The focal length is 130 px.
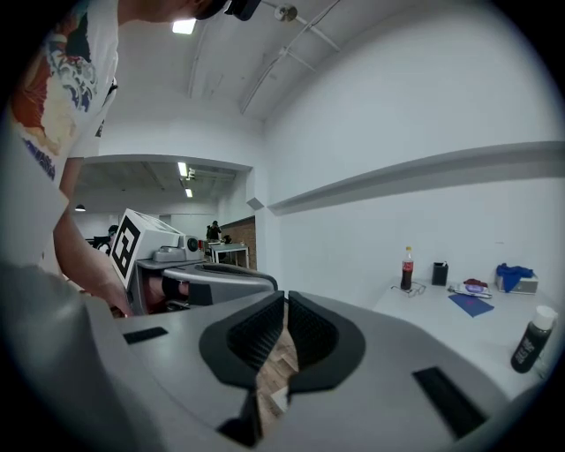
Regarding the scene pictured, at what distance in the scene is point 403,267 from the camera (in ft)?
1.940

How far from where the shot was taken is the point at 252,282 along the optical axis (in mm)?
110

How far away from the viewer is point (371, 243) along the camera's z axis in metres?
0.948

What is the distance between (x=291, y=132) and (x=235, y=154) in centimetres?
94.3

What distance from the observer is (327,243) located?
4.314 feet

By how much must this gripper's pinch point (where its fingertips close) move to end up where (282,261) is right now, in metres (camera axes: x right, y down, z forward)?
(-0.011, 0.490, 1.875)

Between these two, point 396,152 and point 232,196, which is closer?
point 396,152

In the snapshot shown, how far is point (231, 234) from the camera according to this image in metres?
4.476

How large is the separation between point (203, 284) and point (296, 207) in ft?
5.447

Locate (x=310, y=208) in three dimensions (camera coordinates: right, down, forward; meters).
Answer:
(0.302, -0.199, 1.511)

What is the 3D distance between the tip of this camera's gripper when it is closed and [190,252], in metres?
0.116

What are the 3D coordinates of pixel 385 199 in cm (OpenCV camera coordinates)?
(75.8, -19.6, 85.0)

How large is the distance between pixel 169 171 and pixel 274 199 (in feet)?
15.649

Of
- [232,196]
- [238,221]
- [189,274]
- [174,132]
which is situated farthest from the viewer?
[232,196]

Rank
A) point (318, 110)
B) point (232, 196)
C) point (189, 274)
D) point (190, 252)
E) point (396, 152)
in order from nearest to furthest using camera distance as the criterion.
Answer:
point (189, 274)
point (190, 252)
point (396, 152)
point (318, 110)
point (232, 196)

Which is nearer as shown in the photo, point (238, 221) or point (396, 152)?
point (396, 152)

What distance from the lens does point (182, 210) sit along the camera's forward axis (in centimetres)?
527.7

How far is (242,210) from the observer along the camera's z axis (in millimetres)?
3208

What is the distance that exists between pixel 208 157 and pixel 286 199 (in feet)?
4.268

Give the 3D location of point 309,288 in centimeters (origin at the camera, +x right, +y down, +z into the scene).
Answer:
(30.7, 75.6, 151.8)

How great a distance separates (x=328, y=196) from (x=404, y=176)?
700 mm

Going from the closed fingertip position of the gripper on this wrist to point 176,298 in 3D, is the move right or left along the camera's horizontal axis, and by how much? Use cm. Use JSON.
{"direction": "left", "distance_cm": 9.5}

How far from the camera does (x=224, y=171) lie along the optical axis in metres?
3.632

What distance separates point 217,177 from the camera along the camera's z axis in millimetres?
3776

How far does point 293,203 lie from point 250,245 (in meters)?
1.827

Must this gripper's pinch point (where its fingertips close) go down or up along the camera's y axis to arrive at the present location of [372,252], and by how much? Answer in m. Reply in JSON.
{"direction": "down", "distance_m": 0.154}
